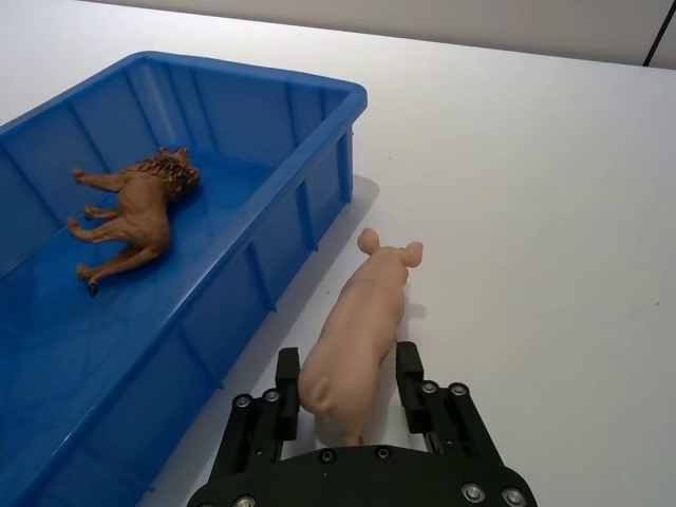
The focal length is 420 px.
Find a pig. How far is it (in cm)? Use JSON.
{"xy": [339, 377], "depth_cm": 15.3}
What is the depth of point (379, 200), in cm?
27.8
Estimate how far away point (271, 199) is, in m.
0.17
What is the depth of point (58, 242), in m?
0.26
